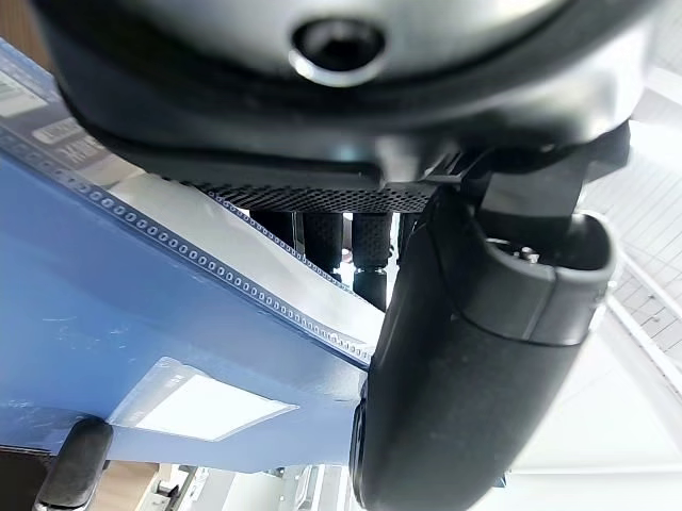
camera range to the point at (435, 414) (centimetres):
6.4
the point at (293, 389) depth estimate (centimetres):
11.2
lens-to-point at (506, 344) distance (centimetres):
5.4
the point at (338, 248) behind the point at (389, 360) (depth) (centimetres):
7.4
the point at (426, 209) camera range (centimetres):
6.2
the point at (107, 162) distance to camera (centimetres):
6.9
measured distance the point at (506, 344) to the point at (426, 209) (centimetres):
2.8
